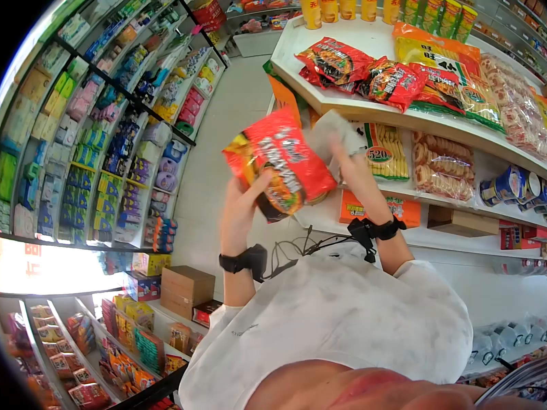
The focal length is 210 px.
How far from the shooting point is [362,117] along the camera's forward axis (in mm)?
716

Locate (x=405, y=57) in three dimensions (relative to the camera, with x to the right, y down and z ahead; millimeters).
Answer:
(390, -470, 435)

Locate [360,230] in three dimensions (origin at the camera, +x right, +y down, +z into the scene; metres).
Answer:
(0.165, 0.048, 0.372)

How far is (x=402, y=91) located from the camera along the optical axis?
388 millimetres

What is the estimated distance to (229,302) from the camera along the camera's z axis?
40.7 cm

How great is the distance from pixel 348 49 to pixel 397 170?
17.83 inches

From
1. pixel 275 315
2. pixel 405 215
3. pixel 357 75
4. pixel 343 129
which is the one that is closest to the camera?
pixel 275 315

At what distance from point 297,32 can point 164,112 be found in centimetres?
152.5

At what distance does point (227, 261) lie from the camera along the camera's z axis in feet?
1.256

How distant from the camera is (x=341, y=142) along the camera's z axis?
0.326m

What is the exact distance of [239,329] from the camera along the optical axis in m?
0.311

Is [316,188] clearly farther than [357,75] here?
No

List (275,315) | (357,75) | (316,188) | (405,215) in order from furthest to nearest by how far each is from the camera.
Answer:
1. (405,215)
2. (357,75)
3. (316,188)
4. (275,315)

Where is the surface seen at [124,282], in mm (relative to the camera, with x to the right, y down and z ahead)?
(-1400, 689, 1483)

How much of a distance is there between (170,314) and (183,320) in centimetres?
14.7

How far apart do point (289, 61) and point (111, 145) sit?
141.7 centimetres

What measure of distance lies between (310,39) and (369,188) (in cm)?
66.7

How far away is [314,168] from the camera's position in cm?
36.5

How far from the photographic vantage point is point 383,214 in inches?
13.22

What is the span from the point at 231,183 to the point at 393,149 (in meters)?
0.626

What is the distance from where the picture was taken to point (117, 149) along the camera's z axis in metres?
1.215

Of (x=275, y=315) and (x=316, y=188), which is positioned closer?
(x=275, y=315)

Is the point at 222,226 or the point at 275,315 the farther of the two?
the point at 222,226
